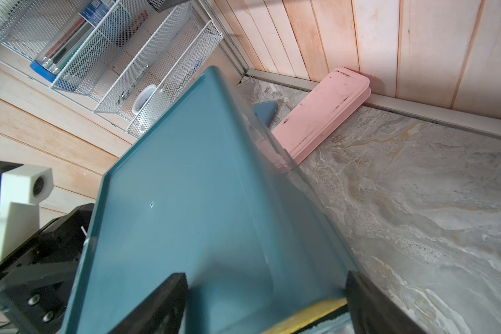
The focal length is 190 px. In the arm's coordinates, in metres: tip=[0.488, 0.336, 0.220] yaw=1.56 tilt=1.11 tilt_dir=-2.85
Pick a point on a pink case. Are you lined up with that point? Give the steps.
Pink case: at (341, 92)
Going straight down, the gripper lands at: (269, 282)
Offset right in the picture: about 0.050 m
Offset up in the picture: about 0.295 m
Picture right, in the arm's axes = (cos(yaw), sin(yaw)) = (cos(1.56), sin(1.56)) = (0.011, 1.000)
Picture up, in the arm's axes = (-sin(yaw), cos(yaw)) = (-1.000, 0.011)
Move = offset right * picture right + offset up * picture up = 0.050 * (0.011, 1.000) + 0.295 * (-1.000, 0.011) = (-0.294, 0.053) m
Target = tip + move = (0.488, 0.336) + (-0.294, 0.053) = (0.194, 0.389) m
Length of the move = sqrt((-0.294)^2 + 0.053^2) = 0.299 m
Lined up (within 0.02 m)? 0.299 >= 0.02, so no
